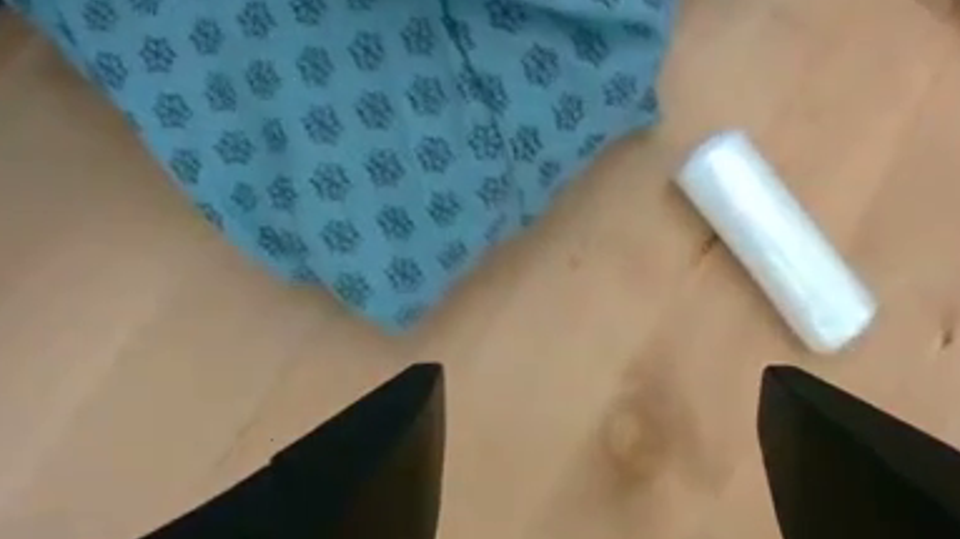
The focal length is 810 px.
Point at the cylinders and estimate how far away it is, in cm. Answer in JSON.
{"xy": [778, 244], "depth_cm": 27.3}
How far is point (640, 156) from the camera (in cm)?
29.6
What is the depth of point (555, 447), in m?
0.270
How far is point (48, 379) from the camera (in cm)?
25.2
